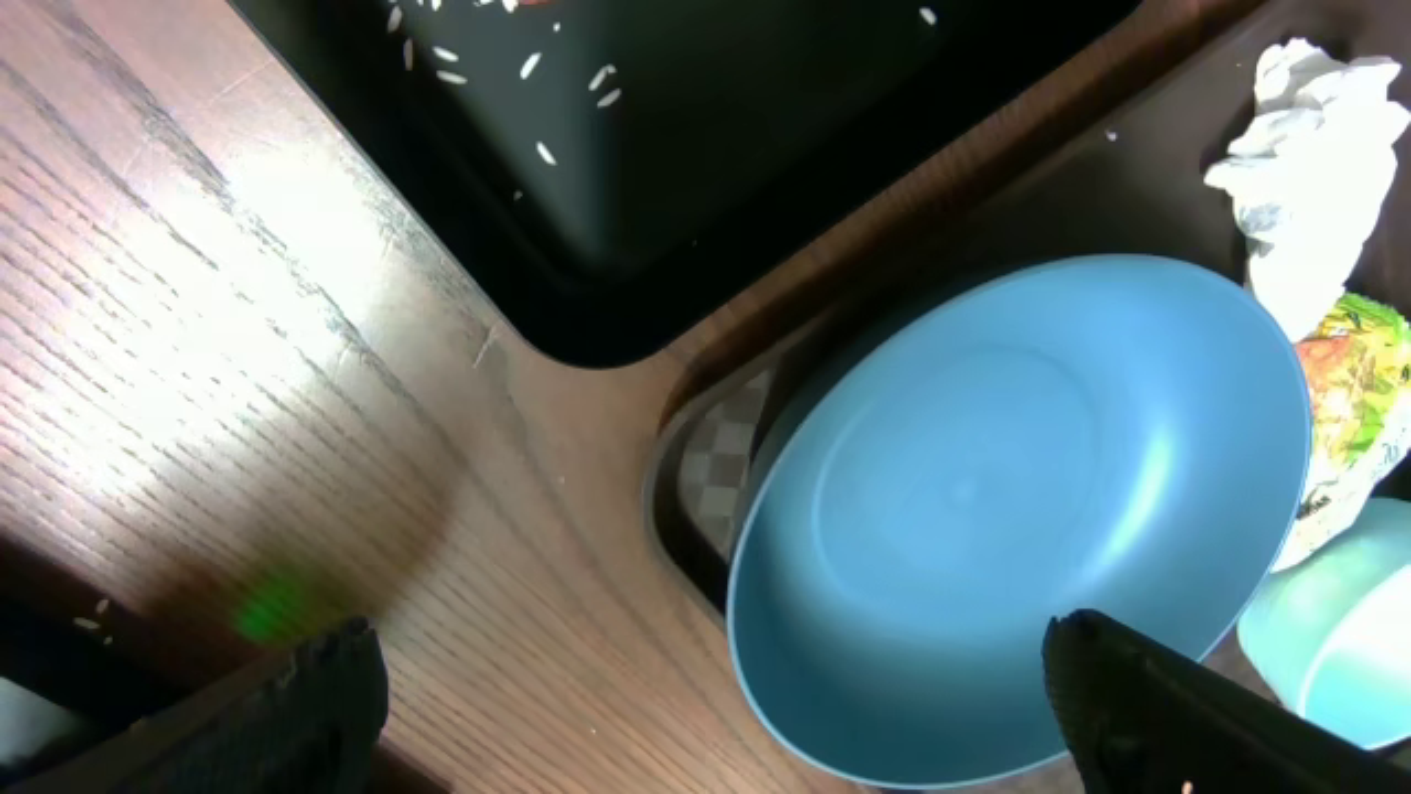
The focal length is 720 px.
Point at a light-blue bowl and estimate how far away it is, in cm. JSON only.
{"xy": [1041, 466], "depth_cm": 27.1}
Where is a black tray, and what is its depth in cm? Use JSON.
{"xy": [609, 252], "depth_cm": 20.7}
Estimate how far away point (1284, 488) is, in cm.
24.1
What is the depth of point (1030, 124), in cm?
22.1
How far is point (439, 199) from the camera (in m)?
0.177
